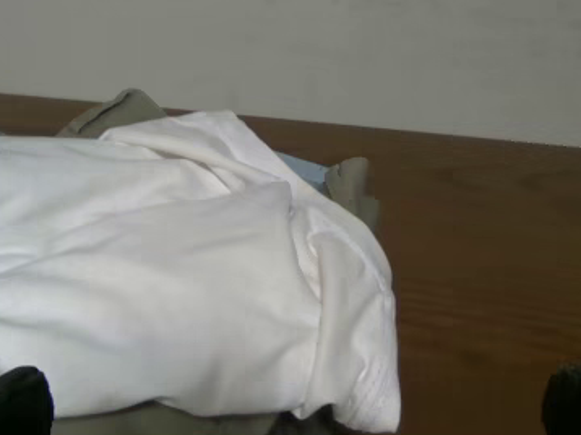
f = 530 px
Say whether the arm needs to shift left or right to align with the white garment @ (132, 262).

left

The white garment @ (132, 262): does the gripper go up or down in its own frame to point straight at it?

down

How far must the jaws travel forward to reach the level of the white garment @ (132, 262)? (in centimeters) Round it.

around 11 cm

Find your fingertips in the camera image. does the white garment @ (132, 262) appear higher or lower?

higher

